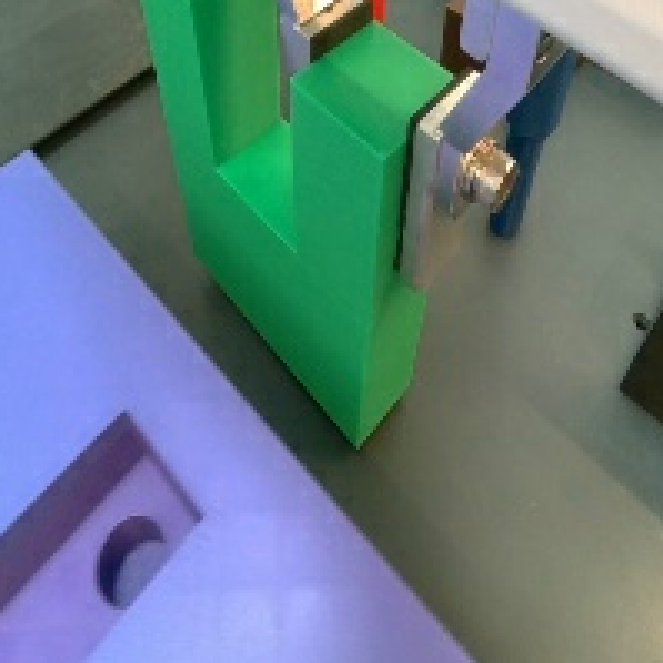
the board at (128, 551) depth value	15.8 cm
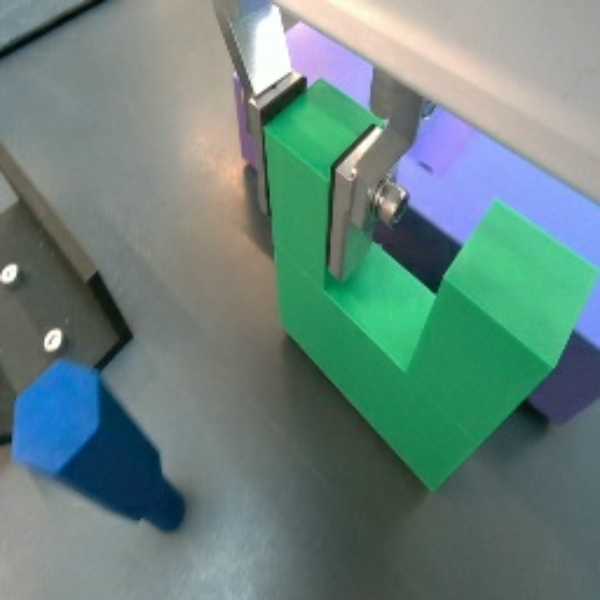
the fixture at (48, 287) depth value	21.6 cm
